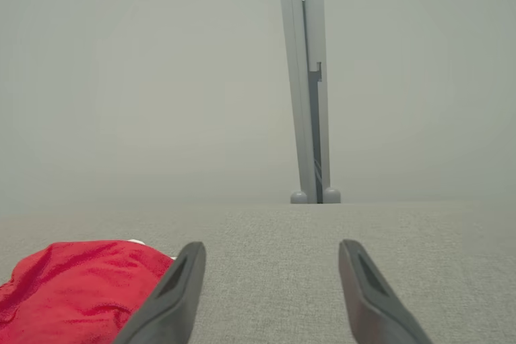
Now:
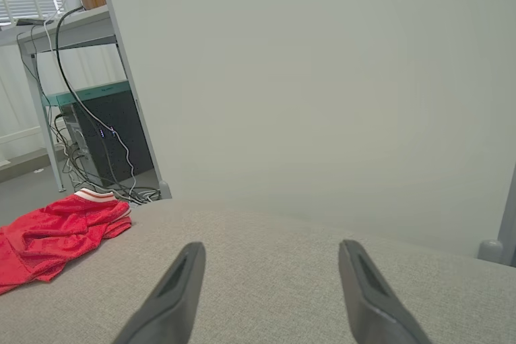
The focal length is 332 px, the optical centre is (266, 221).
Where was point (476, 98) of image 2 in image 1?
[251, 75]
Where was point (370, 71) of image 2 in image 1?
[159, 59]
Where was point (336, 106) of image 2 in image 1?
[139, 97]
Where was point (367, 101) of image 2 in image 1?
[165, 88]
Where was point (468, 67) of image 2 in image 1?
[237, 49]
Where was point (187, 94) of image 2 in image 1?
out of view
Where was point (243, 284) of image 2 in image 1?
hidden
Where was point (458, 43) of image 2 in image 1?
[223, 28]
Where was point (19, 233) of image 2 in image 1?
out of view
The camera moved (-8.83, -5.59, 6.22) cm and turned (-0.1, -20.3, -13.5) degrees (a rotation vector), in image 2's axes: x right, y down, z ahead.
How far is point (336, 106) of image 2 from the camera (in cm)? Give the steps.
In image 1: (139, 97)
Lens distortion: small
With the camera's turn undone = (139, 97) rotated by (0.1, 20.3, 13.5) degrees = (291, 91)
Shift in x = 291 - 336 = -45 px
Pixels from centre = 291 - 266 = 25 px
Depth = (focal length × move right - pixels from centre × move ahead) / shift = (332 × (-8.83) - 25 × 6.22) / (-45) = (-2931.56 - 155.5) / (-45) = -3087.06 / (-45) = 68.6 cm
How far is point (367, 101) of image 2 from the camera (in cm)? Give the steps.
In image 1: (165, 88)
Lens distortion: small
With the camera's turn undone = (165, 88) rotated by (0.1, 20.3, 13.5) degrees = (317, 85)
Shift in x = 317 - 367 = -50 px
Pixels from centre = 317 - 266 = 51 px
Depth = (focal length × move right - pixels from centre × move ahead) / shift = (332 × (-8.83) - 51 × 6.22) / (-50) = (-2931.56 - 317.22) / (-50) = -3248.78 / (-50) = 65.0 cm
